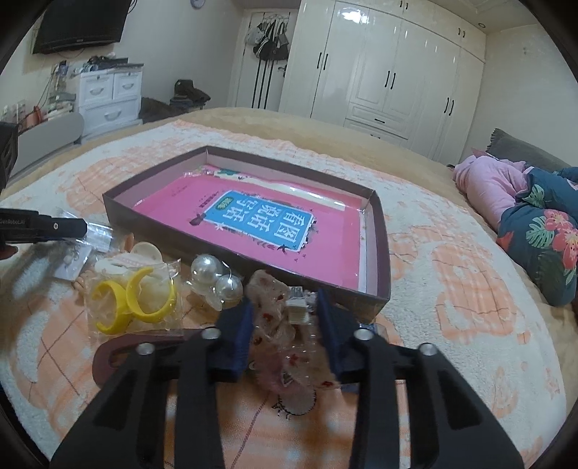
Looking at this photo, what's the depth of the point at <119, 354>, in centimetres? Just the number.

9.4

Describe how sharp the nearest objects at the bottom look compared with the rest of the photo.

The dark gripper parts at the very bottom are blurry, while the room behind them looks clearer.

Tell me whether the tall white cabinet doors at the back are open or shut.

The tall white cabinet doors are shut.

Less than 30 cm between the lens and point <426, 336>? Reply YES or NO.

YES

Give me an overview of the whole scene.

A dark-sided shallow box with a pink inside and a blue panel sits on a patterned surface, with a cluster of small items in front of it, some in clear plastic. Behind it are white cabinets and drawers, with folded bedding to the right. Dark gripper parts show at the bottom, and another dark device with clear tips reaches in from the left.

Is it the bag at <133, 299> or the shallow brown box at <231, 258> that's closer to the camera?

bag

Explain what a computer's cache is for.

A cache keeps frequently used data somewhere quick to reach so the computer can get it again faster.

